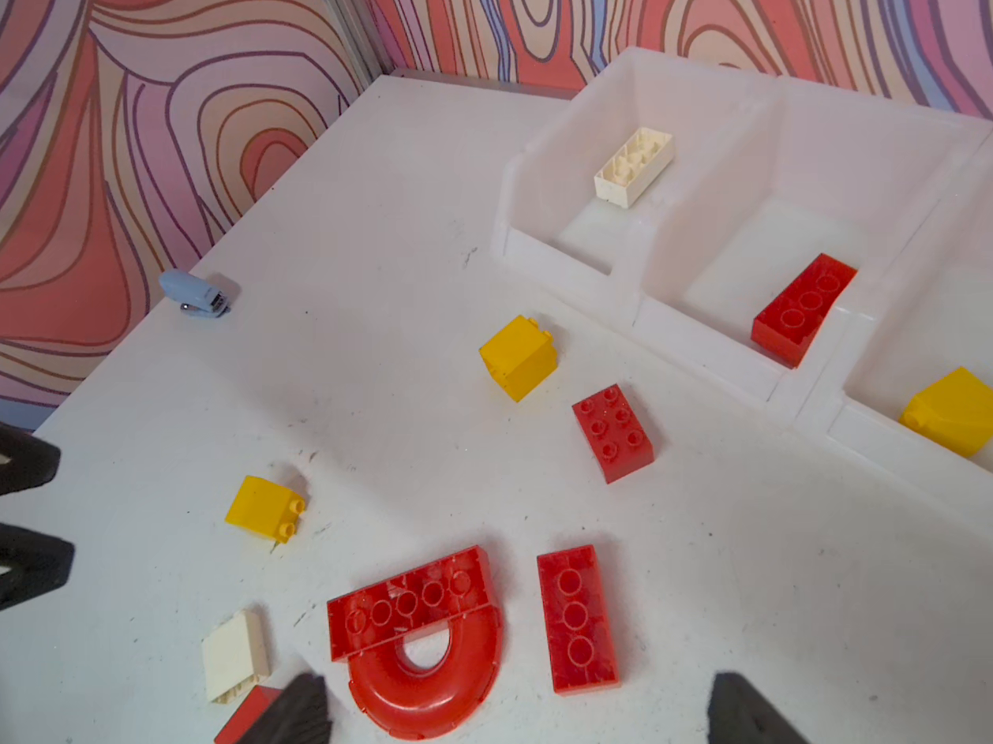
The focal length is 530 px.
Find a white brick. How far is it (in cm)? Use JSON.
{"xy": [632, 167], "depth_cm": 43.4}
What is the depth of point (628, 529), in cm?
31.3
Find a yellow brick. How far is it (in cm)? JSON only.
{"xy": [959, 410], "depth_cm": 26.0}
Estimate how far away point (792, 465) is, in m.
0.304
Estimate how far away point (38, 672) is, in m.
0.376
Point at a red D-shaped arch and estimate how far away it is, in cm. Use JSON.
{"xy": [422, 699], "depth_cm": 28.5}
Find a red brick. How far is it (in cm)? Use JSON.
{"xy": [803, 310], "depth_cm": 32.3}
